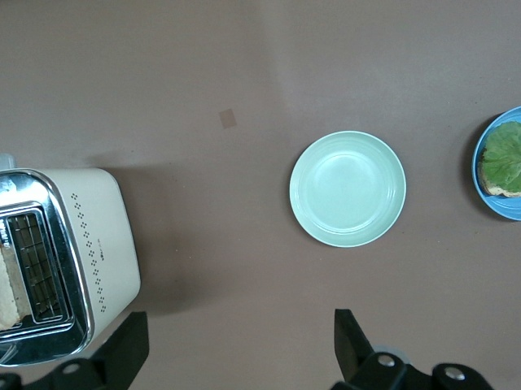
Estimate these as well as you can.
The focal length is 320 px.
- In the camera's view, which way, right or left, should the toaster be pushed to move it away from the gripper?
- left
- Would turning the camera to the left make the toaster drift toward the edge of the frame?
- no
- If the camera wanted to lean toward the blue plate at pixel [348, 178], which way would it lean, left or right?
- right
